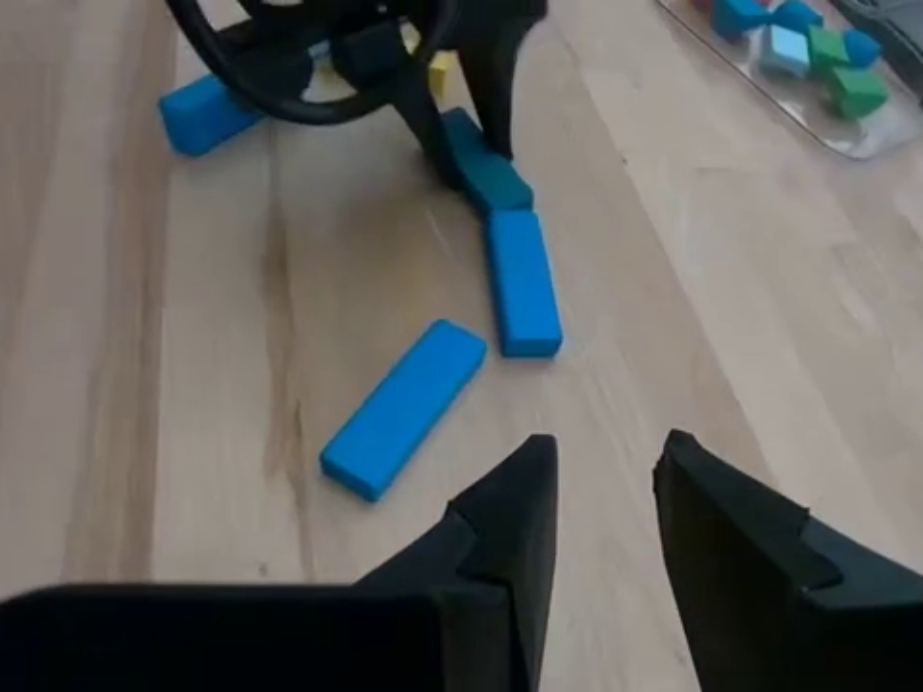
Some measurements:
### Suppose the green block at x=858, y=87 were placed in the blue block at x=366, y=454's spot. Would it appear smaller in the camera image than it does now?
no

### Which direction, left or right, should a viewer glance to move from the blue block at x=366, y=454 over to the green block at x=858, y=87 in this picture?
right

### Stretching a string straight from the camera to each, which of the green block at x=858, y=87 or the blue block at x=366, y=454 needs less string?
the blue block

